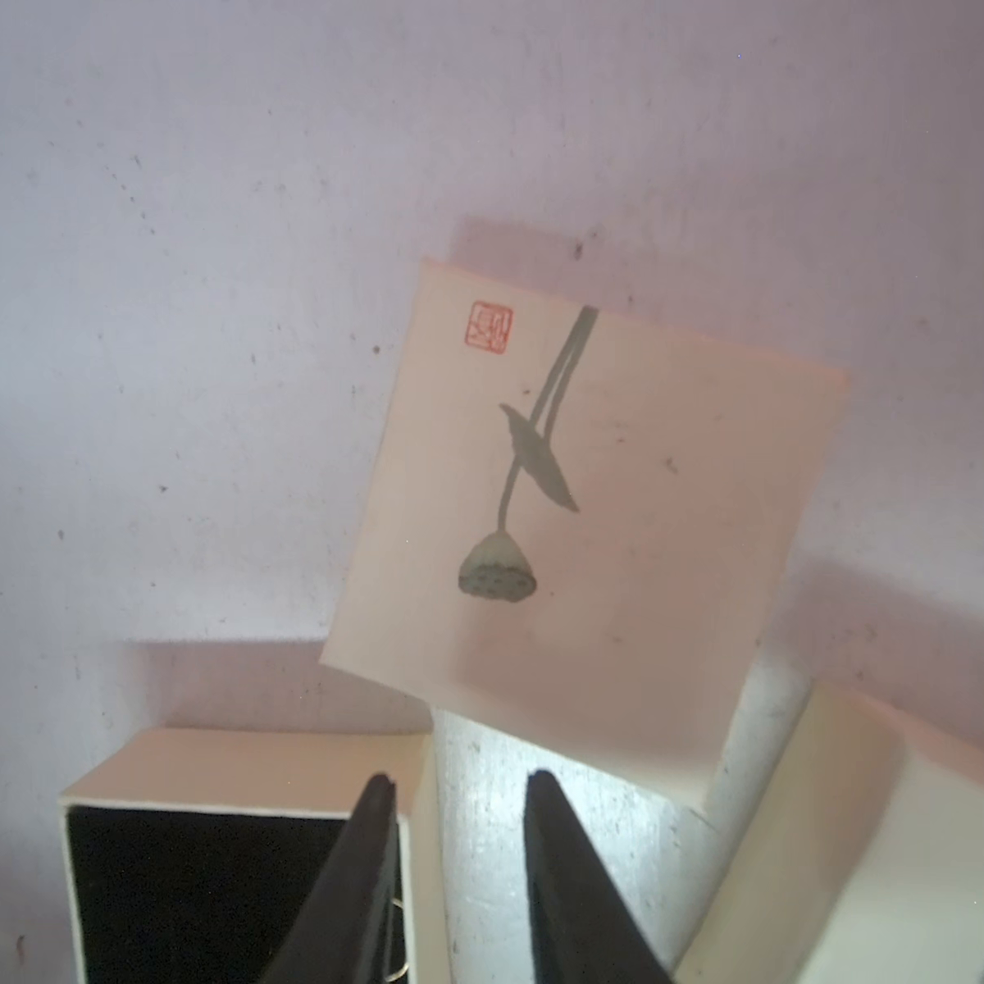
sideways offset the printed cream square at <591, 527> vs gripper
right by 2.6 centimeters
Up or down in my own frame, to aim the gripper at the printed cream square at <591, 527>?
up
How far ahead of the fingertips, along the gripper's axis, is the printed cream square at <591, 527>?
3.6 centimeters
